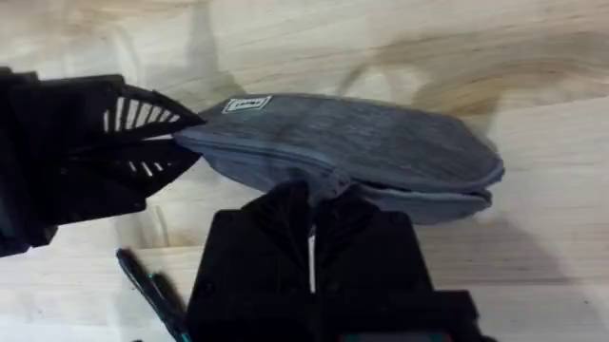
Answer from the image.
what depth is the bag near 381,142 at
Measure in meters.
0.215 m.

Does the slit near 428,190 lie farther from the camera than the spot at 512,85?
No.

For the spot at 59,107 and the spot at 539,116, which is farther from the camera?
The spot at 539,116.

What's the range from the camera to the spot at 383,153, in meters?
0.208 m.

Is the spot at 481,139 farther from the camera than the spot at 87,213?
Yes.

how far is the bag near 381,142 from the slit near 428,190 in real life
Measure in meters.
0.041 m.

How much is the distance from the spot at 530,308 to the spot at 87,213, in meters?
0.326 m.

